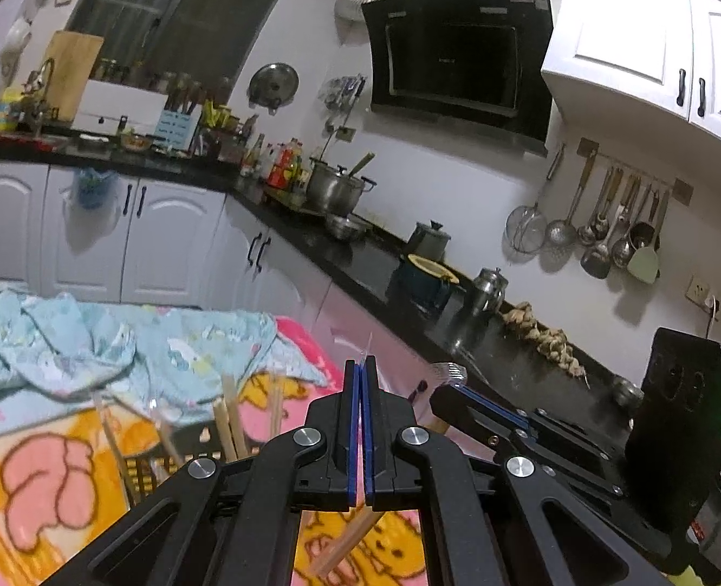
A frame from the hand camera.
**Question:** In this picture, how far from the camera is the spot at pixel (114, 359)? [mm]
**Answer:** About 387 mm

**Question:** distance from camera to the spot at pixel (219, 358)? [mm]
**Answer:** About 544 mm

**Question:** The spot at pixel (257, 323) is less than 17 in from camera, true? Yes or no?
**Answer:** No

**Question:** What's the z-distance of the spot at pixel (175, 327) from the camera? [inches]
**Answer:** About 22.8 in

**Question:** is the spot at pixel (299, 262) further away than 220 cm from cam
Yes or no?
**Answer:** No

